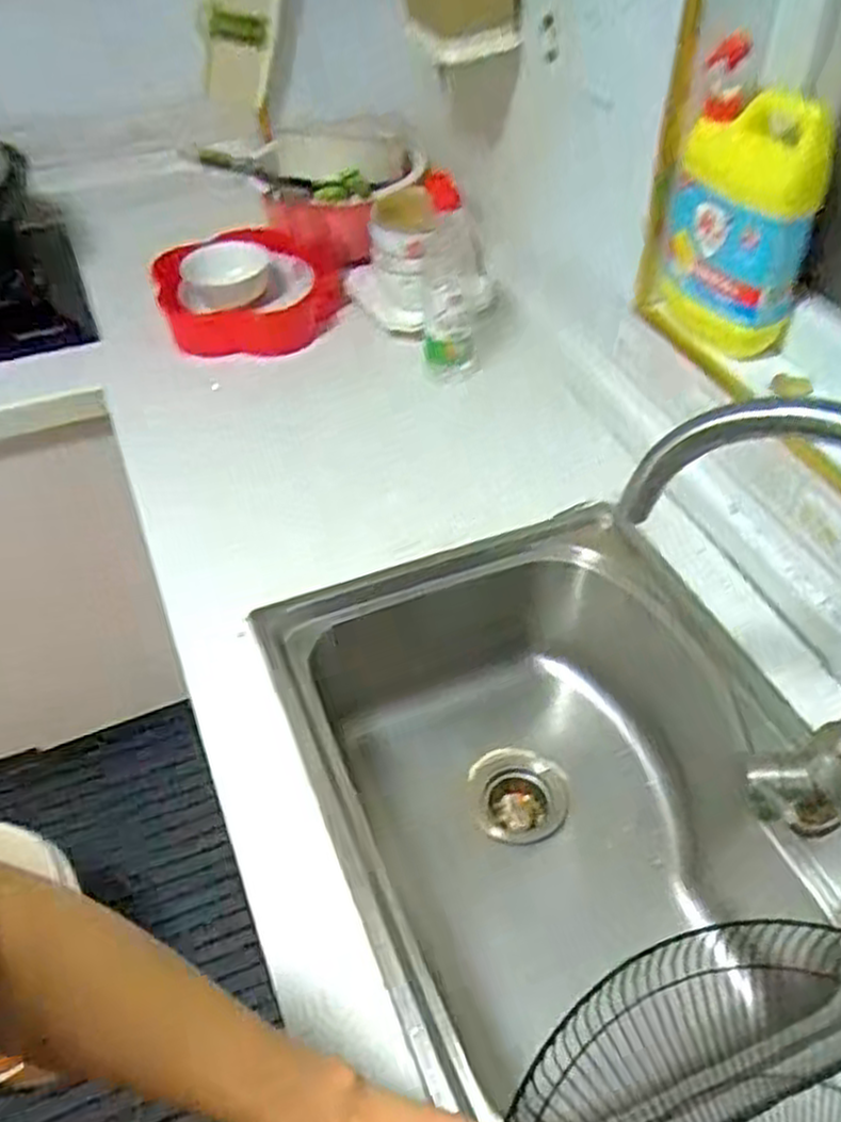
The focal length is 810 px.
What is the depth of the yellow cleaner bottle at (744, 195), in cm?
79.2
